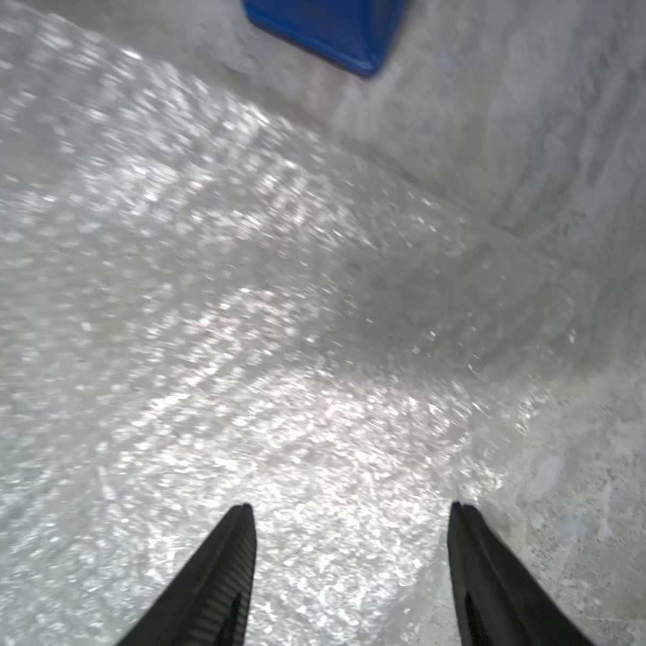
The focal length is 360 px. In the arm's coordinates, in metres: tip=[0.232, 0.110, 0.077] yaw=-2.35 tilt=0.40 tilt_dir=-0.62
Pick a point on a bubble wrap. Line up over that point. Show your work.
Bubble wrap: at (153, 317)
Spot straight below the gripper: (352, 424)
Error right in the picture ≈ -0.093 m
Error up in the picture ≈ 0.046 m
Picture right, in the arm's axes = (cos(yaw), sin(yaw)) = (cos(-2.35), sin(-2.35)) = (-0.703, -0.711)
Picture up, in the arm's axes = (-sin(yaw), cos(yaw)) = (0.711, -0.703)
Move = error right × picture right + error up × picture up = -0.093 × (-0.703, -0.711) + 0.046 × (0.711, -0.703) = (0.098, 0.034) m
Target = tip + move = (0.232, 0.110) + (0.098, 0.034) = (0.330, 0.144) m
Length of the move = √(0.098² + 0.034²) = 0.104 m
Lined up before the move (within 0.02 m)? 0.104 ≥ 0.02, so no
